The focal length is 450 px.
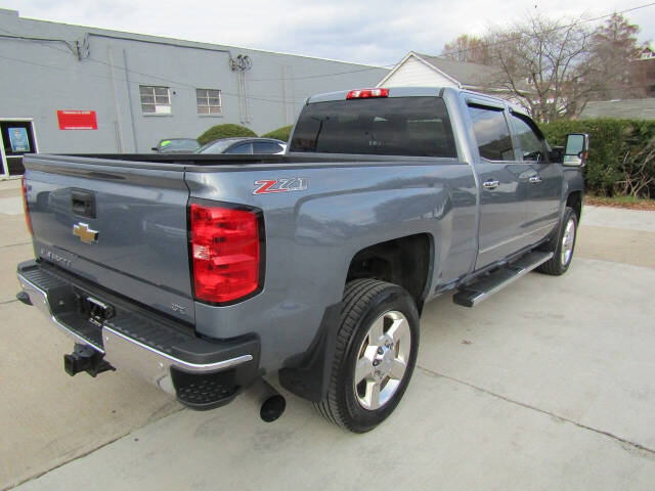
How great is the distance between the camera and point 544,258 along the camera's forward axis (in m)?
4.65

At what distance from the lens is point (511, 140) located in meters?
3.92

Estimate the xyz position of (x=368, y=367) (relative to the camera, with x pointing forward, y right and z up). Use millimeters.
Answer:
(2420, 222, -654)

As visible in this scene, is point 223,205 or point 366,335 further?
point 366,335

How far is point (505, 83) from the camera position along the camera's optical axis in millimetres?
23781

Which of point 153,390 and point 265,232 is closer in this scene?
point 265,232

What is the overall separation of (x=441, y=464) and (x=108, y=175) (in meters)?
2.14

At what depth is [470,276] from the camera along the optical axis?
3.42 meters

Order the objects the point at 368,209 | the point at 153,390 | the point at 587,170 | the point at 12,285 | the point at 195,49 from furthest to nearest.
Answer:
the point at 195,49
the point at 587,170
the point at 12,285
the point at 153,390
the point at 368,209

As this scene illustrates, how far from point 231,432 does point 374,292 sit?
115 cm

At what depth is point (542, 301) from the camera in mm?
4559

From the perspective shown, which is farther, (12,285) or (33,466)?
(12,285)

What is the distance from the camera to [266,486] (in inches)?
85.3

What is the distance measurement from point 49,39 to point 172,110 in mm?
6035

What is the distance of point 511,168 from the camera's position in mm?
3654

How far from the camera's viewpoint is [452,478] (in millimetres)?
2207

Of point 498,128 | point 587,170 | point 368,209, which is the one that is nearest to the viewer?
point 368,209

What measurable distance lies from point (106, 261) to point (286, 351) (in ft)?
3.17

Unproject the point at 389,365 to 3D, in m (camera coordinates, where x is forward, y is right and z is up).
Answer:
(2.55, 0.35, -0.68)

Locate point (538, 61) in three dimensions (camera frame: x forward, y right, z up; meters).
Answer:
(22.41, 10.46, 9.10)

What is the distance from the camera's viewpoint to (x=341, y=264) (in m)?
2.12

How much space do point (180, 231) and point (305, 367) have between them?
2.93ft

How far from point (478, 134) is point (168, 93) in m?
23.1
